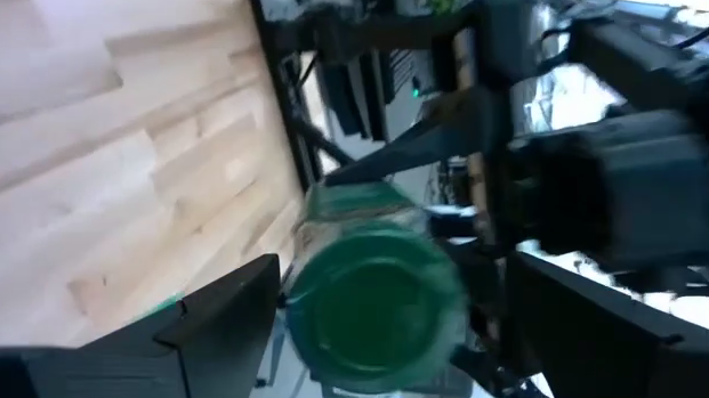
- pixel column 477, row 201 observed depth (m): 0.197
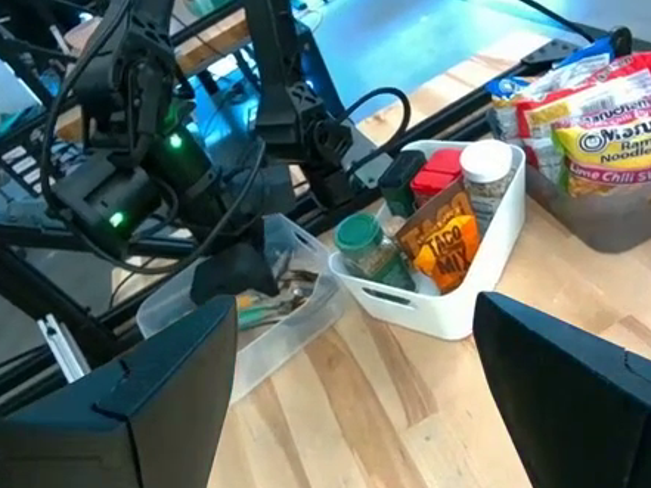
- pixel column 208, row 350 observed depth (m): 0.085
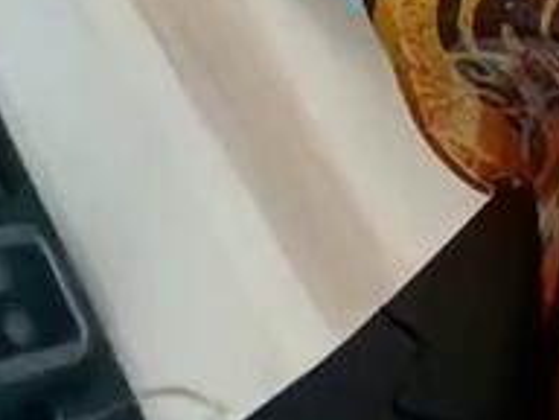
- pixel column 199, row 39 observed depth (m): 0.315
